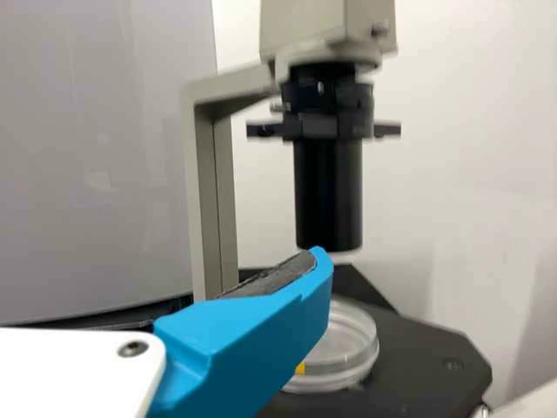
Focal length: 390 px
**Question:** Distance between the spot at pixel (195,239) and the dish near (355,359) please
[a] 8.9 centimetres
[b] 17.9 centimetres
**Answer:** [b] 17.9 centimetres

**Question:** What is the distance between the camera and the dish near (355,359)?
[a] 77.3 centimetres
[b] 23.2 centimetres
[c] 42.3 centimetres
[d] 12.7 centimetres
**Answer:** [b] 23.2 centimetres

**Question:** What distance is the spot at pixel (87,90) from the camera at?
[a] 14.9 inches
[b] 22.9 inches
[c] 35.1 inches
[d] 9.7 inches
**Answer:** [a] 14.9 inches

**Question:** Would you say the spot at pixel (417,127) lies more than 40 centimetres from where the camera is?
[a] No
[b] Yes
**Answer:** [b] Yes

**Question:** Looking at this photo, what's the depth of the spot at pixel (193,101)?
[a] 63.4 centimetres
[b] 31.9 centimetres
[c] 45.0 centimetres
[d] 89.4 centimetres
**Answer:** [b] 31.9 centimetres

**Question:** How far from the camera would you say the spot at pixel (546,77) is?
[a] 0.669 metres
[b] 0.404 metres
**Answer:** [b] 0.404 metres

